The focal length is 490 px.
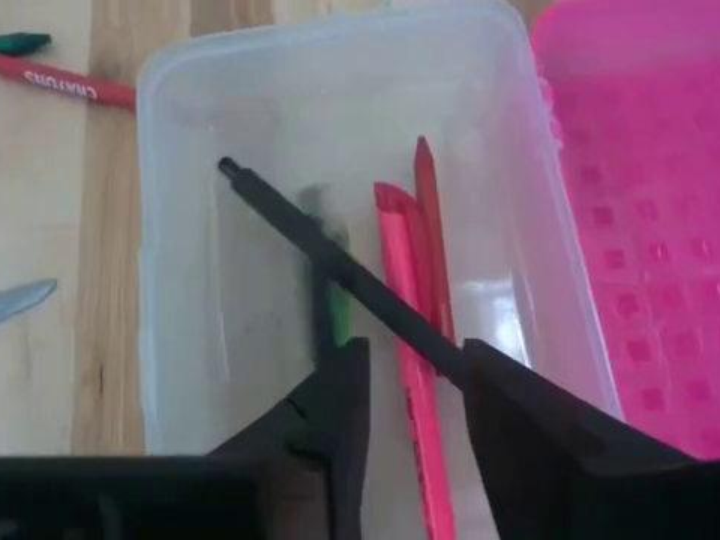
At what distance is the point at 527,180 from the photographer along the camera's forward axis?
0.165 meters

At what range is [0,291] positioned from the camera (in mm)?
186

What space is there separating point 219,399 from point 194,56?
0.119m

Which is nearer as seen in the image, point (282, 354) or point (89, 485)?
point (89, 485)

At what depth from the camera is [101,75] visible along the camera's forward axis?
207mm

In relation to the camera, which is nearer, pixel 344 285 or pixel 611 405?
pixel 611 405

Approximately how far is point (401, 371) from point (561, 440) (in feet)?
0.348

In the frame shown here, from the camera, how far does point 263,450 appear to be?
5.9 cm

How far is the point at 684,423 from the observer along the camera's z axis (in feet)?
0.536

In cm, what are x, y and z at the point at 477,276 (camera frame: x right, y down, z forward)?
(4.3, 0.2, 17.6)

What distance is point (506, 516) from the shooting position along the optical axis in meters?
0.080

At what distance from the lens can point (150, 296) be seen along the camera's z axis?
146mm

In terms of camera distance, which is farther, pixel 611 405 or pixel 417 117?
pixel 417 117

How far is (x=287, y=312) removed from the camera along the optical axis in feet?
0.581

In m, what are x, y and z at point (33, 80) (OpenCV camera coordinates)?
(-0.135, -0.078, 0.203)

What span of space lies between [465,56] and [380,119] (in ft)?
0.128

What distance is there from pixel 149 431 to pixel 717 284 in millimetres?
198

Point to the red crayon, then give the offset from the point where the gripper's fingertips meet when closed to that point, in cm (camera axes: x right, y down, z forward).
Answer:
(56,84), offset (-13.8, -9.6, 9.3)
